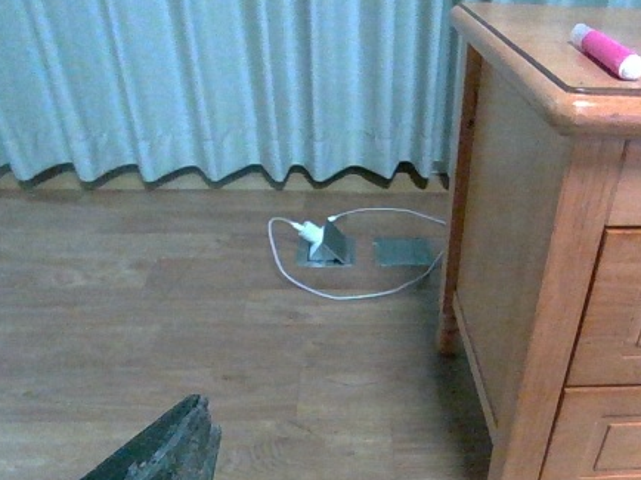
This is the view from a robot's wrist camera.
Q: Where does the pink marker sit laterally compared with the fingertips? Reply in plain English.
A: It's 138 millimeters right.
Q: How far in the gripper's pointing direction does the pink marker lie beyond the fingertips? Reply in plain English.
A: Still 339 millimeters.
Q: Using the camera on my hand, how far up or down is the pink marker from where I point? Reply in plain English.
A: Nudge it 13 millimeters up.
